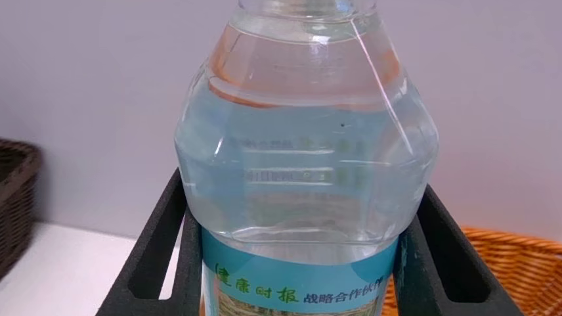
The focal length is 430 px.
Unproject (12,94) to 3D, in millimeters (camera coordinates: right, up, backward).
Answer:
(-271, 65, -416)

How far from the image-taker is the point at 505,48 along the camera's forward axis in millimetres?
324

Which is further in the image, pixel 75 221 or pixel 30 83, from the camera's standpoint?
pixel 75 221

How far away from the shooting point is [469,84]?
0.340m

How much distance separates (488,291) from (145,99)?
0.363 m

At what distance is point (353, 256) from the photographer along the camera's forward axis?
0.091 m

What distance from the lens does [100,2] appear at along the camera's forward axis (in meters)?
0.356

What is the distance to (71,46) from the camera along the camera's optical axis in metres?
0.379

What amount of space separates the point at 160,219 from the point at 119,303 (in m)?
0.027

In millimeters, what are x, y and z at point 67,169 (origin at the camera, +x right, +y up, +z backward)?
(-232, -12, -450)

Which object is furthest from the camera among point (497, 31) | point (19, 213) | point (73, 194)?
point (73, 194)

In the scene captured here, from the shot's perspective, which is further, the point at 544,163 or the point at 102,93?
the point at 102,93

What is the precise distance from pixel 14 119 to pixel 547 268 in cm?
52.9

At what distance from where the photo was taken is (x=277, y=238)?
90 millimetres

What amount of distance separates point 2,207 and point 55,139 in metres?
0.090

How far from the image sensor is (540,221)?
386mm

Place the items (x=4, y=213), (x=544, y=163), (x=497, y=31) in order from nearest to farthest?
(x=497, y=31)
(x=544, y=163)
(x=4, y=213)

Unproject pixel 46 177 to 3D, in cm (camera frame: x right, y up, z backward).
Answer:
(-26.4, -2.1, -46.2)

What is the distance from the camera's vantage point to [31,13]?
1.216 feet

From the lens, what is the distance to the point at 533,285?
38.0 centimetres

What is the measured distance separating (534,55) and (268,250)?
311mm

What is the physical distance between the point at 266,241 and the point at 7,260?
436 millimetres
